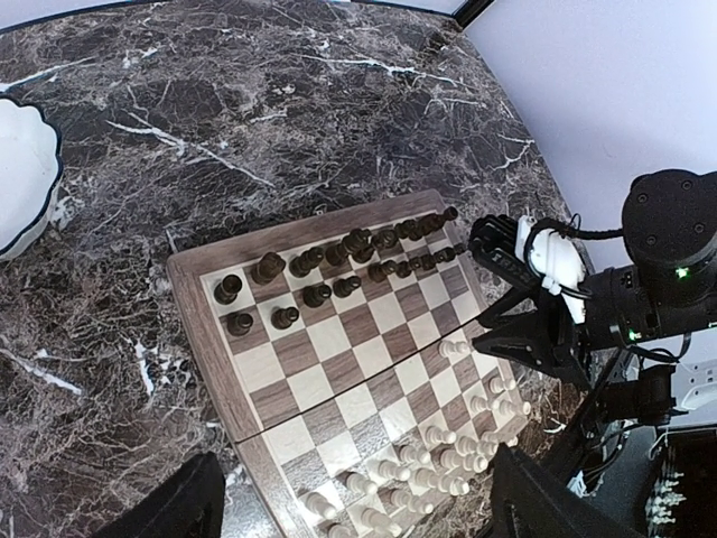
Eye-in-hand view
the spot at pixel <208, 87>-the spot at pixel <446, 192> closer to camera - the spot at pixel <208, 87>
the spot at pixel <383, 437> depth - 29.8cm
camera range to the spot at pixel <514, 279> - 23.3cm
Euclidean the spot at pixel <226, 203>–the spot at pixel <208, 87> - 13.1cm
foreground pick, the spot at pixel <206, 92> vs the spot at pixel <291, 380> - the spot at pixel <291, 380>
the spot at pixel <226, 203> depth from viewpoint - 31.8cm
